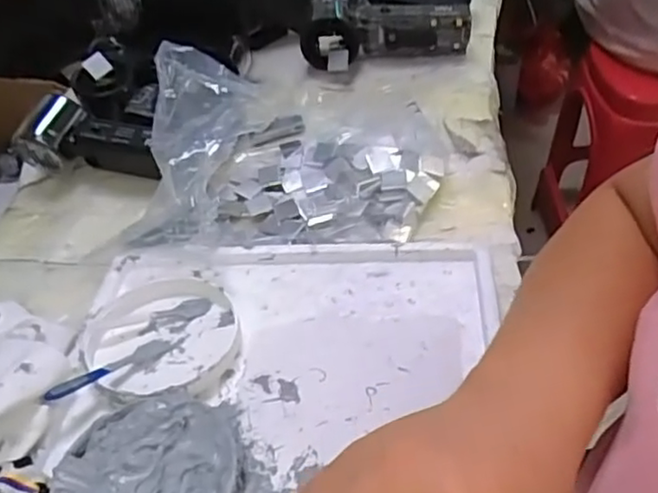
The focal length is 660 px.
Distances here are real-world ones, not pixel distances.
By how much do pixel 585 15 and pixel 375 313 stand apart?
0.96 metres

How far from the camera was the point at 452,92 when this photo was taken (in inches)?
24.48

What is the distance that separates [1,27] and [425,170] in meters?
0.76

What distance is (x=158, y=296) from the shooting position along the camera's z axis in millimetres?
462

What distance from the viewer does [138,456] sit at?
357 millimetres

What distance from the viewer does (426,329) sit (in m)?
0.42

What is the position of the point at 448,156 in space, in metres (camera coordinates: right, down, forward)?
(0.101, -0.076, 0.557)

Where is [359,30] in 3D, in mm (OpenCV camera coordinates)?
(30, -211, 646)

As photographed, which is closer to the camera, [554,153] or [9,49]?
[9,49]

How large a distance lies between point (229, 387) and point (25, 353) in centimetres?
12.6

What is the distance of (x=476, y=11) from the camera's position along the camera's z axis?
2.336 ft

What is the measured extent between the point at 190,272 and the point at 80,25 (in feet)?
2.02

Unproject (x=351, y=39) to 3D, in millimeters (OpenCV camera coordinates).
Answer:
(22, -203, 647)

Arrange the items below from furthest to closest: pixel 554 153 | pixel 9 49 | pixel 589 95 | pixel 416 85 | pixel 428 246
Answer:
pixel 554 153 → pixel 589 95 → pixel 9 49 → pixel 416 85 → pixel 428 246

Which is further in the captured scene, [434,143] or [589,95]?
[589,95]

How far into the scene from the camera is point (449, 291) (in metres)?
0.45

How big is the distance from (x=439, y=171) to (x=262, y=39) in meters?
0.27

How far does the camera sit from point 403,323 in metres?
0.43

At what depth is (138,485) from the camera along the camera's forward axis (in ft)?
1.14

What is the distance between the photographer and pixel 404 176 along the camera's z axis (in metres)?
0.54

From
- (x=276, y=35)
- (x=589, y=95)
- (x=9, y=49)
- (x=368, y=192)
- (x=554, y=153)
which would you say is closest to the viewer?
(x=368, y=192)

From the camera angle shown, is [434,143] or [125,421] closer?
[125,421]

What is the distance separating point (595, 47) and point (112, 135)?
90.2cm
